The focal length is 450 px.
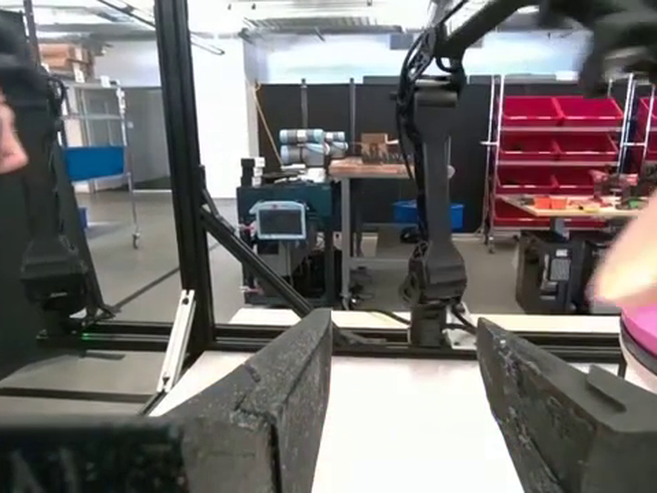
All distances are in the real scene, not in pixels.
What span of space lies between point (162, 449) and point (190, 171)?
0.62 metres

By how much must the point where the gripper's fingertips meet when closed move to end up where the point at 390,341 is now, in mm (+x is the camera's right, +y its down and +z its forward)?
(79, 128, 573)

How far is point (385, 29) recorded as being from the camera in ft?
14.28

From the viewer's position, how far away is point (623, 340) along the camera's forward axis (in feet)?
0.98

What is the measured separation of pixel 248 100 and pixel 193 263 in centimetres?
384.5

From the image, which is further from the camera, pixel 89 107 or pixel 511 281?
pixel 89 107

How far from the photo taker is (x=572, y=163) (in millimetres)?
3428

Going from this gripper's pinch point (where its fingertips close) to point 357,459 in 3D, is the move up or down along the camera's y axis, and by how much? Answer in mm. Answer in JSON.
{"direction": "down", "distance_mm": 200}

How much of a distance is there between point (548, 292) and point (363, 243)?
1281 millimetres

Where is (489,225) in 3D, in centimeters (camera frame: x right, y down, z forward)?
(145.7, -19.3, 393.1)

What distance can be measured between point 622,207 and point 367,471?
2694 millimetres

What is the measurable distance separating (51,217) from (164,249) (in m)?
3.50

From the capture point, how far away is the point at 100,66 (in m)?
4.06

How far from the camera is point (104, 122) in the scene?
156.58 inches

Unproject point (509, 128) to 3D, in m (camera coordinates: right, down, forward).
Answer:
(1.473, -0.961, 3.508)

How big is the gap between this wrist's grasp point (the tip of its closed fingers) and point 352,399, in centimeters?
47.9

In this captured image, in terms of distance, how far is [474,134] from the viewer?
3838 mm

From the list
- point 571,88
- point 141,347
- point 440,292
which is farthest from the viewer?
point 571,88

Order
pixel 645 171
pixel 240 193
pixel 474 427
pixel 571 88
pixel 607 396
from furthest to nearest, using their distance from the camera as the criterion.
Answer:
pixel 571 88 > pixel 645 171 > pixel 240 193 > pixel 474 427 > pixel 607 396

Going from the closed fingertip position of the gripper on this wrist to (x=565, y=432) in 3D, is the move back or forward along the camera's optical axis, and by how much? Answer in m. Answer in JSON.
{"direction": "back", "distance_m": 0.044}

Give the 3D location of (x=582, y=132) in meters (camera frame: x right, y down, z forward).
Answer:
(2.043, -0.920, 3.432)

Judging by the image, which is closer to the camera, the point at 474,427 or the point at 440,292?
the point at 474,427

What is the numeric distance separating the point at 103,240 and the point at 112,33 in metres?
1.85

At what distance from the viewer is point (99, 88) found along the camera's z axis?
3870 millimetres

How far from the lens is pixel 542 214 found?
2.48 m

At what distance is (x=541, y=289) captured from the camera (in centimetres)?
250.6

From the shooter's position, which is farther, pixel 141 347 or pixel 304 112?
pixel 304 112
